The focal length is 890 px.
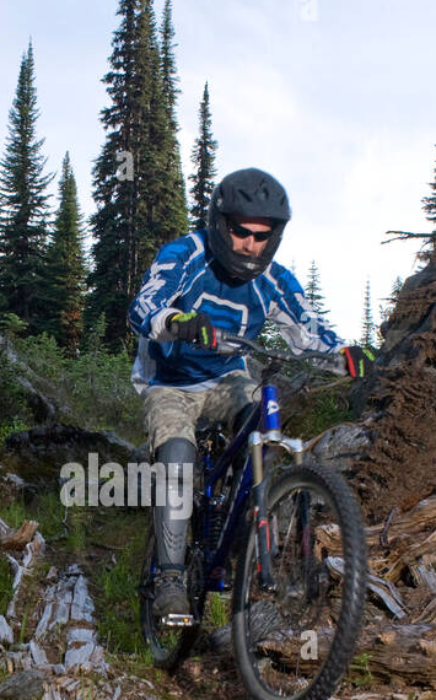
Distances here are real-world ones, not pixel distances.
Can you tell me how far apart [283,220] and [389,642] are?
104 inches

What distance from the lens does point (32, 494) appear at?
1101 cm

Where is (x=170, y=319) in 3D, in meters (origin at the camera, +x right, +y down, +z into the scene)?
(-0.28, -0.15, 5.26)

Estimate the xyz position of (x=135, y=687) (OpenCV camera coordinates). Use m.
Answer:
(-0.53, 2.23, 5.64)

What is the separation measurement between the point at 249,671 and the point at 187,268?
267cm

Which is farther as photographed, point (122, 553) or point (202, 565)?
point (122, 553)

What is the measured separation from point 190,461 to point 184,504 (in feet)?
0.95

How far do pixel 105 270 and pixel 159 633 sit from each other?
39394 millimetres

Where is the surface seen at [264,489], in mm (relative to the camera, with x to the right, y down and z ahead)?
(261, 781, 4993)

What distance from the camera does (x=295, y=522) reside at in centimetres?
485

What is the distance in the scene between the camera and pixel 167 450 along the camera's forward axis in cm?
595

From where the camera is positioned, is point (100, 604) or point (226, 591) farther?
point (100, 604)

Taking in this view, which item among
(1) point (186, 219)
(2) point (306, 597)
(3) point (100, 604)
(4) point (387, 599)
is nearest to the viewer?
(2) point (306, 597)

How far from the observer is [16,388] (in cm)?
1421

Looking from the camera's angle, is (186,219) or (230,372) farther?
(186,219)

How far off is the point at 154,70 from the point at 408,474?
136 feet

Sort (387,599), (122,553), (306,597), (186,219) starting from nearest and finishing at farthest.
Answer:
1. (306,597)
2. (387,599)
3. (122,553)
4. (186,219)

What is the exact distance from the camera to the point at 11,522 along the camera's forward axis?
9546 mm

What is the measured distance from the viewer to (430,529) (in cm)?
673

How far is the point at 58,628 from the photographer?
6583 millimetres

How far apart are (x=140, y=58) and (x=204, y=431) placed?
140 feet

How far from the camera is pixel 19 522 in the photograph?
9540mm

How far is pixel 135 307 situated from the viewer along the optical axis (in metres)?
5.77
